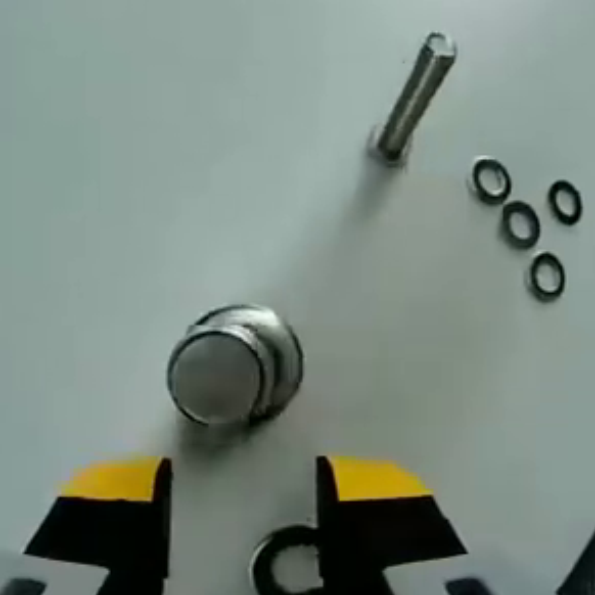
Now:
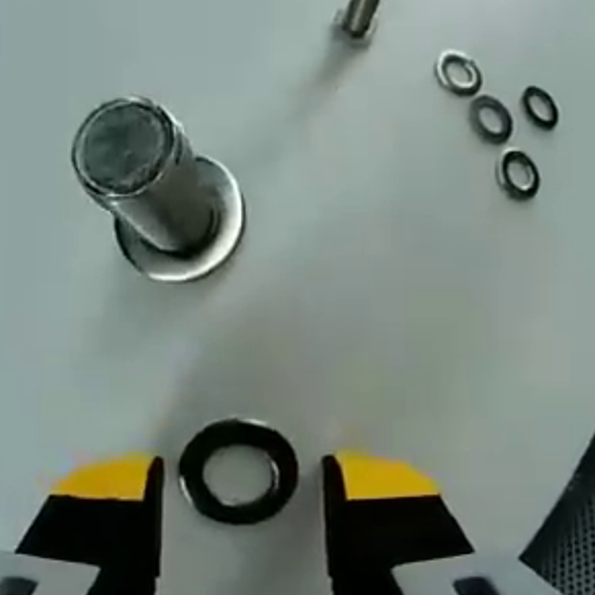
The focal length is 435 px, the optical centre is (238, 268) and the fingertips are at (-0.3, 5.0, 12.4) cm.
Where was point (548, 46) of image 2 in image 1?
[565, 117]
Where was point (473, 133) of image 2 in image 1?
[503, 241]
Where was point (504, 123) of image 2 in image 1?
[532, 227]
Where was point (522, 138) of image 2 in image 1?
[549, 238]
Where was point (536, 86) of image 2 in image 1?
[562, 180]
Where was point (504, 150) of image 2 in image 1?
[532, 254]
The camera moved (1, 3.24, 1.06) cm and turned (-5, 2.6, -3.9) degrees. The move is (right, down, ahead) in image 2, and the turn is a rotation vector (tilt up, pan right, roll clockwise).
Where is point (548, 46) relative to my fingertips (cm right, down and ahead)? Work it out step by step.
Match in image 1: (565, 117)
Lens distortion: too large to triangulate
Estimated depth: about 14.0 cm
Right of the camera: about 14.1 cm
Down from the camera: about -10.1 cm
From the fingertips = (right, down, depth) - fingertips = (14.1, -10.1, 14.0) - (-0.3, 5.0, 12.4) = (14.4, -15.1, 1.6) cm
Between the fingers? no
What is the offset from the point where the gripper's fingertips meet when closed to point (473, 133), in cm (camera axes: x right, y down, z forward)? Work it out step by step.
Match in image 1: (503, 241)
Lens distortion: too large to triangulate
Estimated depth: about 13.5 cm
Right of the camera: about 8.5 cm
Down from the camera: about -4.9 cm
From the fingertips = (right, down, depth) - fingertips = (8.5, -4.9, 13.5) - (-0.3, 5.0, 12.4) = (8.8, -9.9, 1.1) cm
Between the fingers? no
